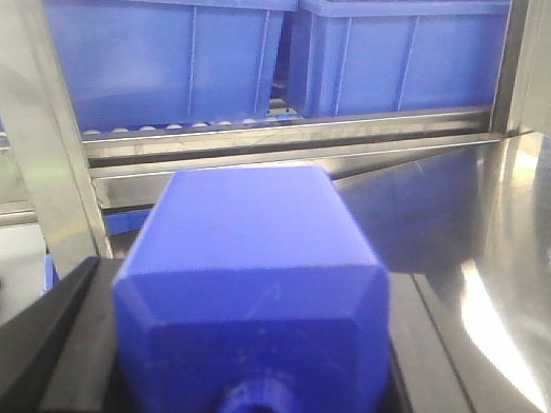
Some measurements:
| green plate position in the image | Not in the image. |
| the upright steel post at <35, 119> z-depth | 485 mm. |
